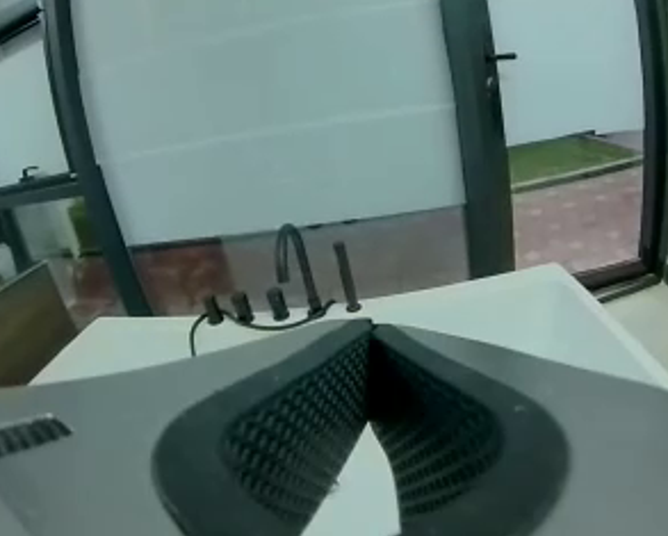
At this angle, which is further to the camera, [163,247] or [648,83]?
[163,247]

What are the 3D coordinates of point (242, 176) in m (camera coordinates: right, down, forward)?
(-0.358, -0.336, 1.290)

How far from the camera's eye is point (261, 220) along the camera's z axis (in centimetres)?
137.3

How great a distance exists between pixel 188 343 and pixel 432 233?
36.08 inches

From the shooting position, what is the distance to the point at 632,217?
1.178 m

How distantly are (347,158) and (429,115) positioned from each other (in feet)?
1.105

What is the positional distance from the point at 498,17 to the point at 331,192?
886 millimetres

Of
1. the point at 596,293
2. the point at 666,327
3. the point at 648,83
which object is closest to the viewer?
the point at 648,83

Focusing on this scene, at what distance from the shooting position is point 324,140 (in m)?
1.171

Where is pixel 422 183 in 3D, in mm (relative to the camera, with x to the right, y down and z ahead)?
(325, -300, 1205)

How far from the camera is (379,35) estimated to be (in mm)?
953

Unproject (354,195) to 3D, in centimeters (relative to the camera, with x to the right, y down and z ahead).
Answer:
(7.4, -26.7, 126.4)

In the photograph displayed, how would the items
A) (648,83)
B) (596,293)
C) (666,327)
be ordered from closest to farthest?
(648,83) → (666,327) → (596,293)

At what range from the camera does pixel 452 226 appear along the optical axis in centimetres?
128.4

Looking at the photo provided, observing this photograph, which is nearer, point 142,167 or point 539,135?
point 539,135

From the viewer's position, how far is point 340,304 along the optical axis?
0.935 metres

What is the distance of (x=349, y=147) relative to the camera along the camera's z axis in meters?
1.172

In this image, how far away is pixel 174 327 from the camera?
1016 mm

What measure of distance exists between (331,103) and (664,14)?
4.390ft

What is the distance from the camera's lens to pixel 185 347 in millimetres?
981

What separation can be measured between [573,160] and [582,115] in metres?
0.185

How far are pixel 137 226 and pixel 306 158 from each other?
861 millimetres

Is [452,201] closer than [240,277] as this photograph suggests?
Yes
